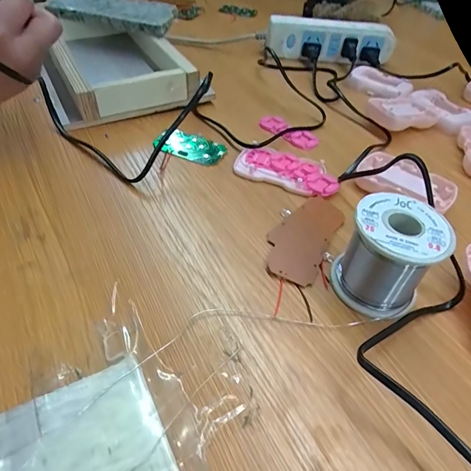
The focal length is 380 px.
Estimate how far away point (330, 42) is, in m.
0.557
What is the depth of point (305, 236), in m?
0.312
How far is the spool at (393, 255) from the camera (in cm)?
26.3
